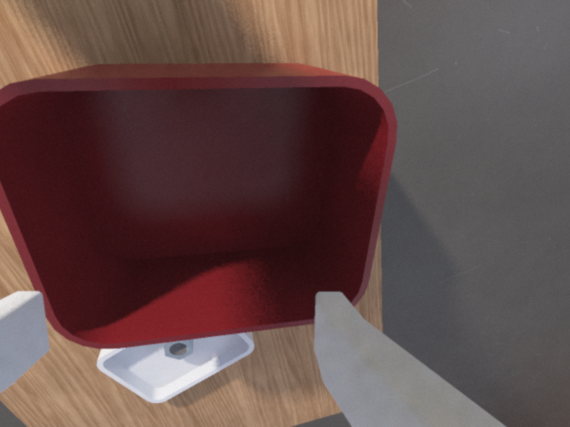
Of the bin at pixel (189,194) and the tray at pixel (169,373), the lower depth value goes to the bin.
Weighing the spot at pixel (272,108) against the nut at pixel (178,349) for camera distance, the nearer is the spot at pixel (272,108).
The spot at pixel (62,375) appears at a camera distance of 12.1 inches.
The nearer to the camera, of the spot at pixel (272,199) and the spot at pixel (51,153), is the spot at pixel (51,153).
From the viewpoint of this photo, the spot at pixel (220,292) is 9.2 inches away.
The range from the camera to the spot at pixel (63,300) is 7.2 inches.
